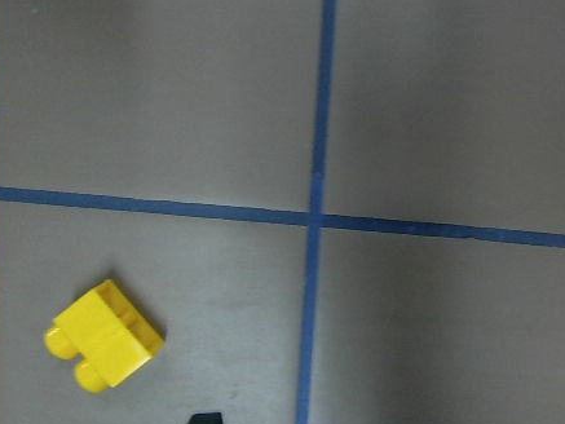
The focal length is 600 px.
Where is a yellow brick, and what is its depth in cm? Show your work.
Position in the image: (101, 338)
Edges: (71, 304), (132, 372)
Span in the image = √((132 - 71)² + (372 - 304)²) = 91 px
Physical span ≈ 6.3 cm
Depth = focal length · physical span / span in the image = 600 · 6.3 / 91 = 41.5 cm
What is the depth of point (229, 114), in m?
0.437
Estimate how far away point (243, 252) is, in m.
0.447
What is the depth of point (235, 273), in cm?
44.8
